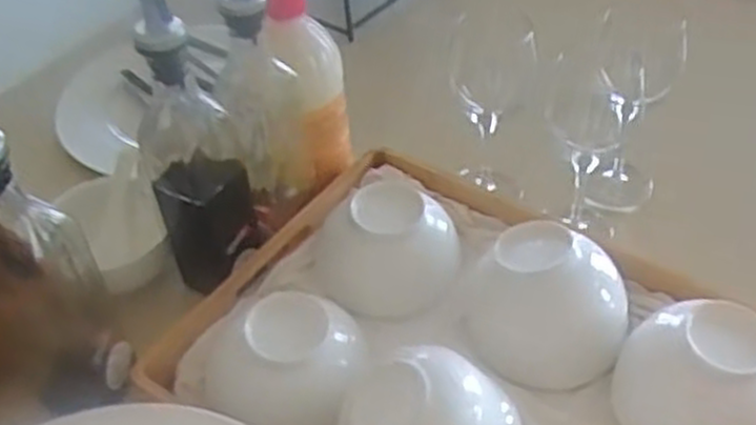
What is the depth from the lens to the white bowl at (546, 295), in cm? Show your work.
Edges: (546, 219), (546, 390)
Physical size across the line of sight ≈ 12.4 cm
Apparent size = 390 - 219 = 171 px
Focal length ≈ 840 px
Distance = focal length · physical size / apparent size = 840 · 12.4 / 171 = 60.9 cm
